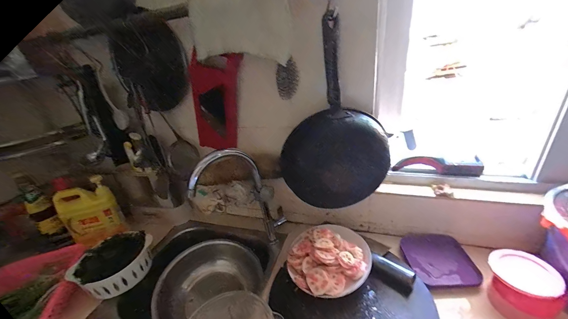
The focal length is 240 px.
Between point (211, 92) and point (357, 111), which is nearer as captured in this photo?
point (357, 111)

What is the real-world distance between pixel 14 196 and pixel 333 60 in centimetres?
104.1

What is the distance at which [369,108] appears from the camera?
0.552 m

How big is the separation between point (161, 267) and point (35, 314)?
277mm

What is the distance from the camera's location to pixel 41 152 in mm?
723

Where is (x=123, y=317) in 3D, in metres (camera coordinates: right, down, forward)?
(-0.424, 0.419, 0.638)

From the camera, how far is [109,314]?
2.047 feet

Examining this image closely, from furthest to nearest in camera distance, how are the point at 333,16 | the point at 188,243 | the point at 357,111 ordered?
the point at 188,243, the point at 357,111, the point at 333,16

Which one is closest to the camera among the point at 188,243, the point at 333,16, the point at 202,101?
the point at 333,16

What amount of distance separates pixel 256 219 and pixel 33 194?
72.7cm

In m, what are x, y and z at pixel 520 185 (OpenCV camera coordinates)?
(0.557, 0.063, 0.569)

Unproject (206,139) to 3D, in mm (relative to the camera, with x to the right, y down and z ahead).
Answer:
(-254, -64, 786)

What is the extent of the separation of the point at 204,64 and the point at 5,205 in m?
0.819

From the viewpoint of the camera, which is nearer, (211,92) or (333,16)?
(333,16)

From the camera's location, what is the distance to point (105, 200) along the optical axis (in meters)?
0.758

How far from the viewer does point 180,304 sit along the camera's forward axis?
0.723m

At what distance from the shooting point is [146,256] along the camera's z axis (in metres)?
0.690

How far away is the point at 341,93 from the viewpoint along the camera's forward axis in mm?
506

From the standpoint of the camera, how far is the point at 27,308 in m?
0.581

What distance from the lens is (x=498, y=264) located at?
496 mm

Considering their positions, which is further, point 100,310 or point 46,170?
point 46,170

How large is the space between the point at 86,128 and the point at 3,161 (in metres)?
0.218

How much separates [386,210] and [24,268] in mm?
1027
